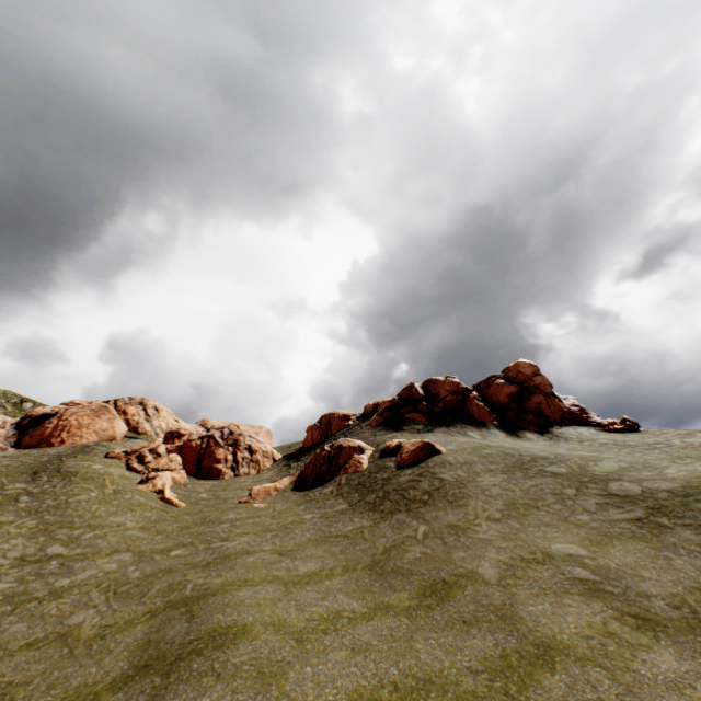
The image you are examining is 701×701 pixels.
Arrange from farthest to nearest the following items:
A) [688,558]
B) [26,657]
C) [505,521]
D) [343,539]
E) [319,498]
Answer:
[319,498]
[343,539]
[505,521]
[688,558]
[26,657]

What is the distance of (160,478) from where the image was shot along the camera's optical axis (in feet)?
88.7

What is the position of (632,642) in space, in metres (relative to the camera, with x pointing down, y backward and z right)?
(6.73, -8.08, 6.50)

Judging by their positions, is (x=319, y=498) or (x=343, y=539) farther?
(x=319, y=498)

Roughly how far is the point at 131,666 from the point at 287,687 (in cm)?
446

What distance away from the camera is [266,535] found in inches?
685

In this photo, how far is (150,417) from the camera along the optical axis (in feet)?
201

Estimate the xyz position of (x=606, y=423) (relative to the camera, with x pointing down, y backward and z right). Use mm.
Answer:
(6897, -33188, 24217)

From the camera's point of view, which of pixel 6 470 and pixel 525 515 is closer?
pixel 525 515

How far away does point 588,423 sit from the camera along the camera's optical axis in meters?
35.0

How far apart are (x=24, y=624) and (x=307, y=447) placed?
30271 mm

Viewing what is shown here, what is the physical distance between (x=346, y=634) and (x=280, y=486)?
1899 centimetres

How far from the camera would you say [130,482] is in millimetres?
25859

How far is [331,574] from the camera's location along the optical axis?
1263 centimetres

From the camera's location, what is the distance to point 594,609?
30.2 ft

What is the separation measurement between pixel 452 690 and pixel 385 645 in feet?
6.25

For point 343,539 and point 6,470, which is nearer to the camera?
point 343,539

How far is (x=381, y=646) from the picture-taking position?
8.38 metres

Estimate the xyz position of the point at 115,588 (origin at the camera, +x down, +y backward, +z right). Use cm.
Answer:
(895, -1317, -883)

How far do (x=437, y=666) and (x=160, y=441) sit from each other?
135ft

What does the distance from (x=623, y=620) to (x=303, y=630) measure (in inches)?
319

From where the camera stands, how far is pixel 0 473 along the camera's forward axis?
24.4 m

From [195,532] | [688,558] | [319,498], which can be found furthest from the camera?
[319,498]
